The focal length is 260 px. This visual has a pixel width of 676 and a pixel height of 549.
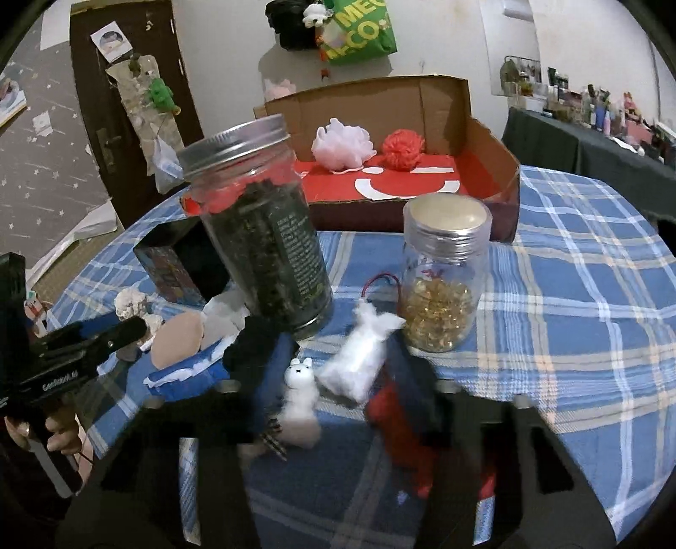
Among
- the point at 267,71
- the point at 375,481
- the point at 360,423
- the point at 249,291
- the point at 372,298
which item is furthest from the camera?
the point at 267,71

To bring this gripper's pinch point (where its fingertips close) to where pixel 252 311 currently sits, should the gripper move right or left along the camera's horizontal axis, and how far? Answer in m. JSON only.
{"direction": "left", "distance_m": 0.052}

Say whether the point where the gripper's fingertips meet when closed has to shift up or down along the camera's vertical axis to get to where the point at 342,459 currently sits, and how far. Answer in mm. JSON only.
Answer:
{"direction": "down", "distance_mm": 52}

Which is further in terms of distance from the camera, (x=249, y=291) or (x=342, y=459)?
(x=249, y=291)

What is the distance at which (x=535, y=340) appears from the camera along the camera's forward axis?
118 millimetres

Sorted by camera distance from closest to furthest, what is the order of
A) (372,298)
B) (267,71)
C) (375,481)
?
(375,481) → (372,298) → (267,71)

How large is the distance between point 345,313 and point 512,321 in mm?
110

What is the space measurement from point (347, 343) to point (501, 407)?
0.077 m

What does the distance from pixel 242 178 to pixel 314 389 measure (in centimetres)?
10.4

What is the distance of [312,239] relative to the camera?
0.139m

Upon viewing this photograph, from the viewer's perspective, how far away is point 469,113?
30.4 centimetres

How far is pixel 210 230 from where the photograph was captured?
0.390 feet

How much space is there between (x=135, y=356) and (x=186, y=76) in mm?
1864

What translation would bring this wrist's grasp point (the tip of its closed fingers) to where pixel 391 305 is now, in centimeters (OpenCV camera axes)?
(3.5, -1.3, 3.7)

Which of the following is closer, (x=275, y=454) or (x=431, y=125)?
(x=275, y=454)

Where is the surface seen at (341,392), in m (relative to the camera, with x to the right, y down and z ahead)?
(0.003, 0.058, 0.114)

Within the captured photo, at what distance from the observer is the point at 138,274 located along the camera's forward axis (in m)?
0.270

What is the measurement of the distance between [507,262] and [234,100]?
166.0cm

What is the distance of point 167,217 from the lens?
0.424 metres

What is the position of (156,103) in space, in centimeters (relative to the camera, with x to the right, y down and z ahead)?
(-99.6, -92.4, 97.2)

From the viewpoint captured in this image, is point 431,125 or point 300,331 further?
point 431,125

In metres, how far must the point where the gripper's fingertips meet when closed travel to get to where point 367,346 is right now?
0.018

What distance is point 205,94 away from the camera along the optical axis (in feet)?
4.082

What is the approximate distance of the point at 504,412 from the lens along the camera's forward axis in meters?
0.061

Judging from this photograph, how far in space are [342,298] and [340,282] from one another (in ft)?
0.053

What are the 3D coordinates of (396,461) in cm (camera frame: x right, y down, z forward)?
(2.6, 8.3, 8.8)

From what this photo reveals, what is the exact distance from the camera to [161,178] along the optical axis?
3.673ft
